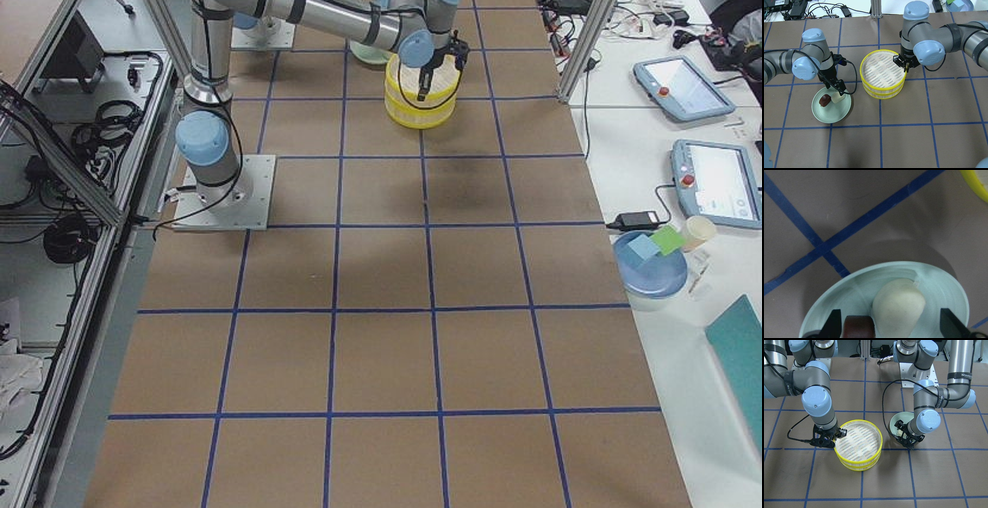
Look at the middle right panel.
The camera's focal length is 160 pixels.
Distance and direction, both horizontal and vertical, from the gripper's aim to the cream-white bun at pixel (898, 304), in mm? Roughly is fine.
right: 8, up: 10
